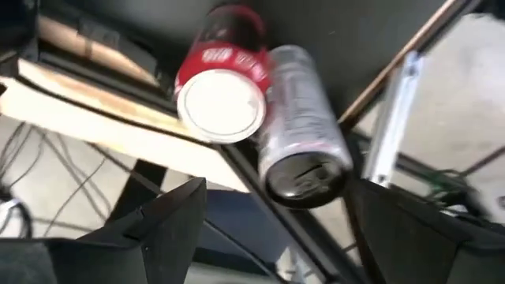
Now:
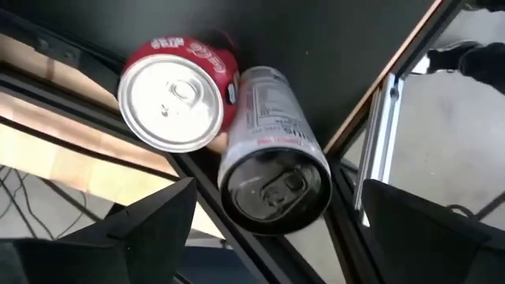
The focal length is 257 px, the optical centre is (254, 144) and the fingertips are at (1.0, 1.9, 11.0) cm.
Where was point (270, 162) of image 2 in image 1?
[303, 161]
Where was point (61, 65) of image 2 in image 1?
[99, 44]
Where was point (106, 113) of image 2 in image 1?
[143, 88]
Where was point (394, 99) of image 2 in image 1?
[412, 77]
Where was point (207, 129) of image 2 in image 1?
[249, 125]
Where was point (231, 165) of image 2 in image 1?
[272, 162]
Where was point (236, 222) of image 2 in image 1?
[273, 199]
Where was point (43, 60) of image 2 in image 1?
[81, 40]
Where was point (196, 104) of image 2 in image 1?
[240, 106]
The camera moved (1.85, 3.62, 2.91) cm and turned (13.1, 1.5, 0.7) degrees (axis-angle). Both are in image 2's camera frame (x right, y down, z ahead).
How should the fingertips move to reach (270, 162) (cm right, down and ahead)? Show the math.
Match in image 1: (303, 161)
Lens distortion: small
Without the rotation = (303, 161) rotated by (-13.1, -1.5, -0.7) degrees = (299, 221)
Shift in y = 221 - 162 = 59 px
Pixels from centre = 221 - 144 = 77 px
Depth = (focal length · move down - pixels from centre · move ahead) / shift = (257 · 3.62 - 77 · 2.91) / 59 = (930.34 - 224.07) / 59 = 706.27 / 59 = 12.0 cm
Right of the camera = (x - centre x) · depth / focal length = (270 - 254) · 12.0 / 257 = 0.7 cm
Down from the camera = (y - centre y) · depth / focal length = (162 - 144) · 12.0 / 257 = 0.8 cm
From the fingertips = (right, down, depth) - fingertips = (0.7, 0.8, 12.0) - (1.0, 1.9, 11.0) = (-0.3, -1.1, 1.0) cm
Between the fingers? maybe
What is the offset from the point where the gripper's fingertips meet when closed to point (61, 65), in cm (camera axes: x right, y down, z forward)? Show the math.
Match in image 1: (99, 44)
Lens distortion: small
Without the rotation = (99, 44) rotated by (-13.1, -1.5, -0.7) degrees = (98, 108)
Shift in y = 108 - 65 = 43 px
Pixels from centre = 108 - 144 = -36 px
Depth = (focal length · move down - pixels from centre · move ahead) / shift = (257 · 3.62 - (-36) · 2.91) / 43 = (930.34 - (-104.76)) / 43 = 1035.1 / 43 = 24.1 cm
Right of the camera ≈ -18.5 cm
Down from the camera ≈ -7.6 cm
From the fingertips = (right, down, depth) - fingertips = (-18.5, -7.6, 24.1) - (1.0, 1.9, 11.0) = (-19.5, -9.5, 13.1) cm
Between the fingers? no
